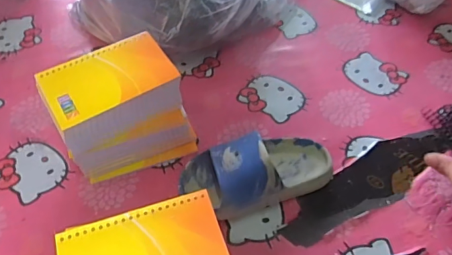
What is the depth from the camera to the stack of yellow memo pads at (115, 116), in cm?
48.1
